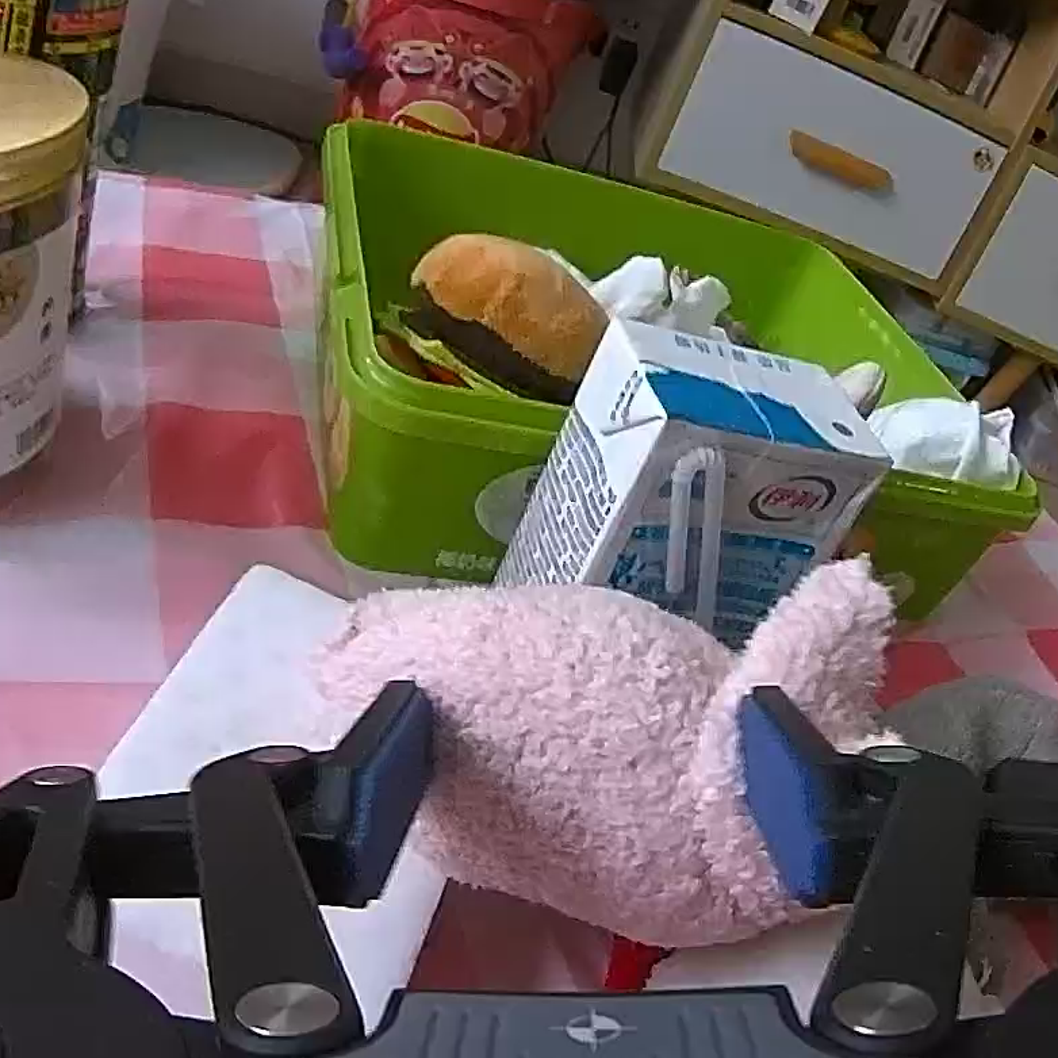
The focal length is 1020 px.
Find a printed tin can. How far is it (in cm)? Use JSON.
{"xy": [54, 12], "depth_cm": 24.7}
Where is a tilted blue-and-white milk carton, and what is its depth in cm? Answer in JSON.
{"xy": [704, 499], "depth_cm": 21.9}
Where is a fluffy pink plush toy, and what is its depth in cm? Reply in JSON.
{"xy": [595, 729], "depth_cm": 12.7}
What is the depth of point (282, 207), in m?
0.448
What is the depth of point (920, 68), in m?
1.115
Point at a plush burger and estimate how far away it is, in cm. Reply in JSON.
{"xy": [508, 303], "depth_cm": 28.6}
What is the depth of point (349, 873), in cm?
9.3
